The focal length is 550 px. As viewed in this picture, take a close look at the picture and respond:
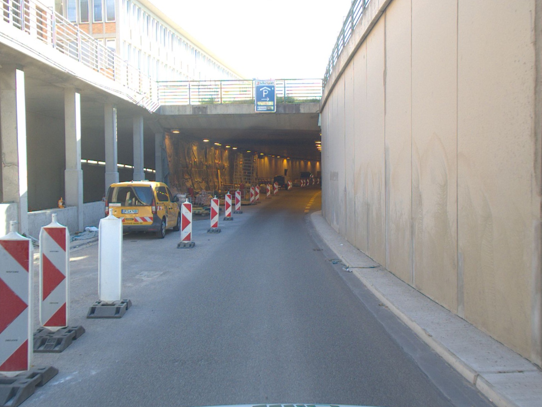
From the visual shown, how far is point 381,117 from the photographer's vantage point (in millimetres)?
11023

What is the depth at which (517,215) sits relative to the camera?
5.17m

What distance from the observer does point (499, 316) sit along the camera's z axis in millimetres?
5633

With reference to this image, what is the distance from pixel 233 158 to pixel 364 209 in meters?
43.4

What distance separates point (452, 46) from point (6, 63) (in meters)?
11.6

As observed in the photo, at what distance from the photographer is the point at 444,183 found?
7212 mm

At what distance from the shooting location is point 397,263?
995cm

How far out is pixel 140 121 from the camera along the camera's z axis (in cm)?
2656

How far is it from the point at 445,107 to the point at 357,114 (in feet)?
23.7

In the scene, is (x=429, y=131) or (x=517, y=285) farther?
(x=429, y=131)

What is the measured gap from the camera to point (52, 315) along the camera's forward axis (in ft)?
17.5

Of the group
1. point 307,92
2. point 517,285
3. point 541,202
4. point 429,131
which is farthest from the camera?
point 307,92

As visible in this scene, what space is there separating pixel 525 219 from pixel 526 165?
466 mm

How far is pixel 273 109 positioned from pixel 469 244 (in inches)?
882

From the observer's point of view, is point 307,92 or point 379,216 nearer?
point 379,216

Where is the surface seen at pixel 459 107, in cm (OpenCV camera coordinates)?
(227, -110, 660)

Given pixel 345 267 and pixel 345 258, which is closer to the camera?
pixel 345 267

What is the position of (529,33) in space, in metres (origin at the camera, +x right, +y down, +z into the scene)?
(2.29, -1.43, 4.86)

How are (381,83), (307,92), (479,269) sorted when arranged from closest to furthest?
(479,269) < (381,83) < (307,92)

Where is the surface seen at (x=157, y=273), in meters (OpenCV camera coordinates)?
(-2.20, 1.28, 10.57)

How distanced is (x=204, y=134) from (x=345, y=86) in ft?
65.0

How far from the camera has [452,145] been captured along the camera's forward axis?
6.89m

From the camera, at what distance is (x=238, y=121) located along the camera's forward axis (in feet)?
96.9
